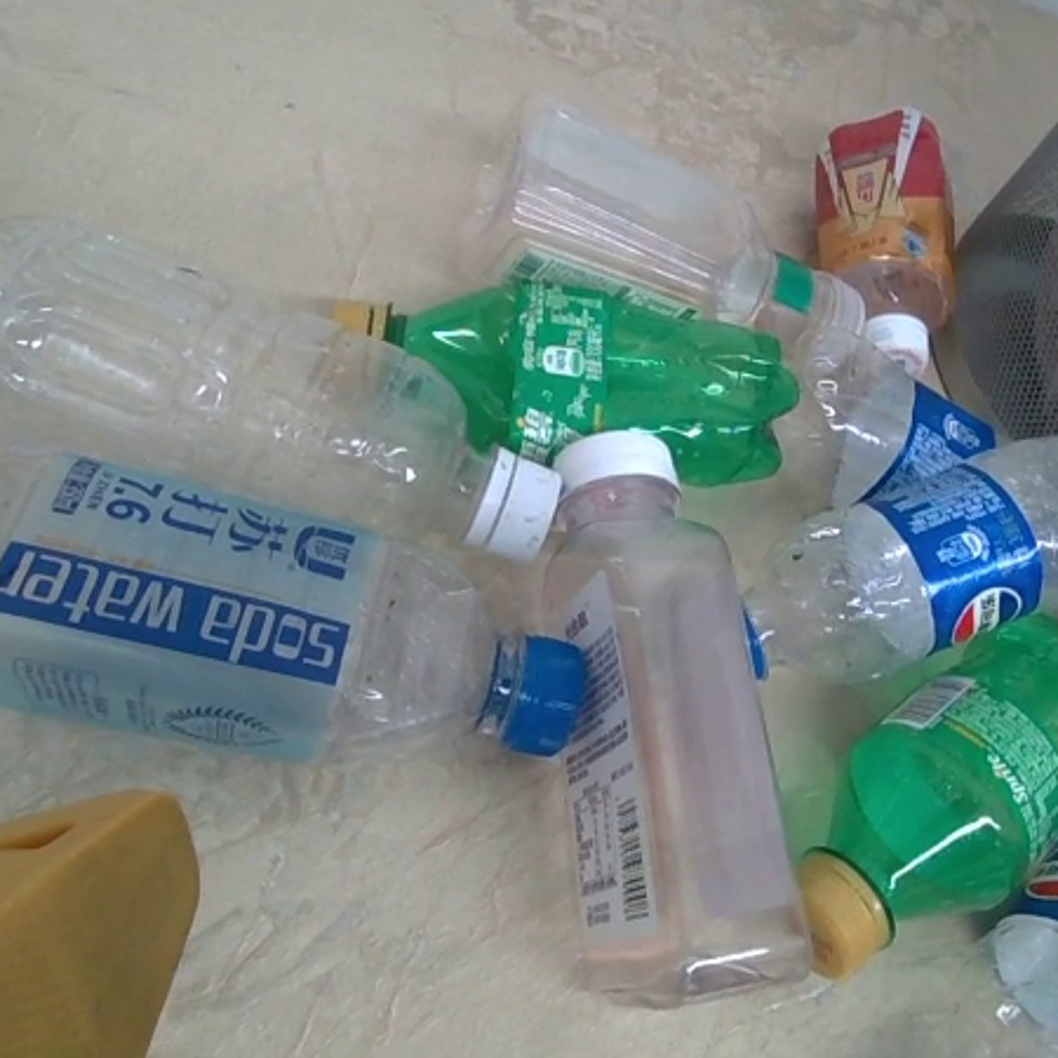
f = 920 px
- If the green Sprite bottle at pixel (967, 777) should be pushed toward the white cap at pixel (518, 504), do the fingers go on its left or right side in the camera image?
- right
- If the picture were mirrored top-to-bottom, would the green Sprite bottle at pixel (967, 777) then sit nearer the bottom edge than the white cap at pixel (518, 504)?
- no
- Starting above the green Sprite bottle at pixel (967, 777), does the gripper need to move right in the image to reach the white cap at pixel (518, 504)?
- no
